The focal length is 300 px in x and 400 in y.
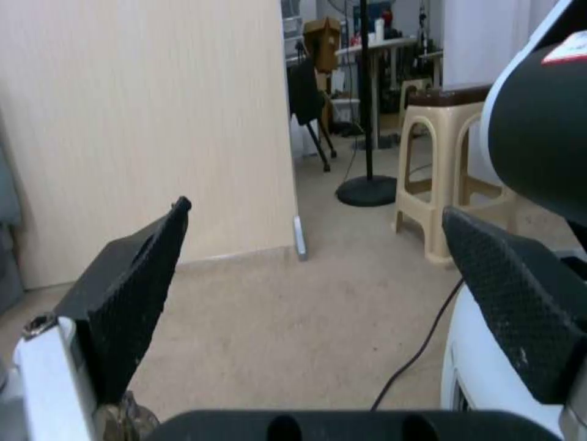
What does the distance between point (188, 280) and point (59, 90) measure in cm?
75.4

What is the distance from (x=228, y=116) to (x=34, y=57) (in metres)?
0.743

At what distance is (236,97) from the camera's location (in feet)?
4.013

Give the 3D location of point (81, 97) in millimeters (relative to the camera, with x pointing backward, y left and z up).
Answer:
(-1171, 852, 375)

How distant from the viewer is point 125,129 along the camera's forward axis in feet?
3.971

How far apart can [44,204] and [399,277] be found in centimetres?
146.3

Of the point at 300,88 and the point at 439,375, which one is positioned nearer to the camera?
the point at 439,375

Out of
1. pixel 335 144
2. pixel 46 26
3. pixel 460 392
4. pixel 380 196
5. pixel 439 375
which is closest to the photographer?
pixel 460 392

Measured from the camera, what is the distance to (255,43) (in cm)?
118.5

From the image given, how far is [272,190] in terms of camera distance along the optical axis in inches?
52.00

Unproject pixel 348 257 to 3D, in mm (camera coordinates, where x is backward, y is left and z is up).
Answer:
(-1241, -220, -107)

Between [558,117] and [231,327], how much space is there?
88.1cm

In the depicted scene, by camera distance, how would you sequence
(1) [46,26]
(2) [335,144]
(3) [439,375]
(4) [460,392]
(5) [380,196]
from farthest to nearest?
(2) [335,144] → (5) [380,196] → (1) [46,26] → (3) [439,375] → (4) [460,392]

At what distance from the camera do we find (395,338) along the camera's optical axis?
83.0 centimetres

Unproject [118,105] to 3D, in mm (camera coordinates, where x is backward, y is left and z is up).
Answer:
(-1189, 712, 356)

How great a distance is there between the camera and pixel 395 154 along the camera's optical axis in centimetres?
266.6

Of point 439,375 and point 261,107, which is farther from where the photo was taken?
point 261,107

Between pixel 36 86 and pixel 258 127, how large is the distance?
34.26 inches

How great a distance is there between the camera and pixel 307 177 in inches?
92.45

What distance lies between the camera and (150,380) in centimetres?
81.4

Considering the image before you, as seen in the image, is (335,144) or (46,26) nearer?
(46,26)

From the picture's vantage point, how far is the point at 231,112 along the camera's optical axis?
4.050ft

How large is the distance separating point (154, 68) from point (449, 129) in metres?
1.122
